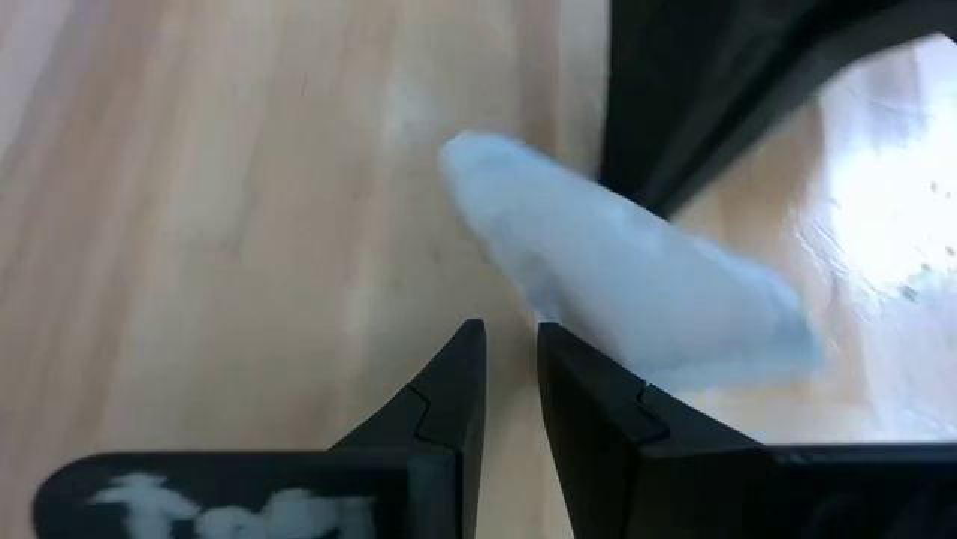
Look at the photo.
- Is the plain white rectangular paper packet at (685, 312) on the gripper's right or left side?
- Right.
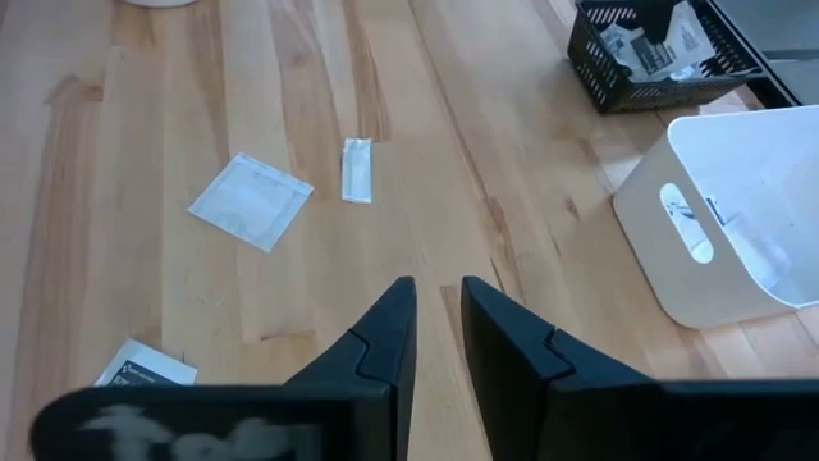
- Is the small white packet at (356, 160) on the gripper's right or left side?
- Left.
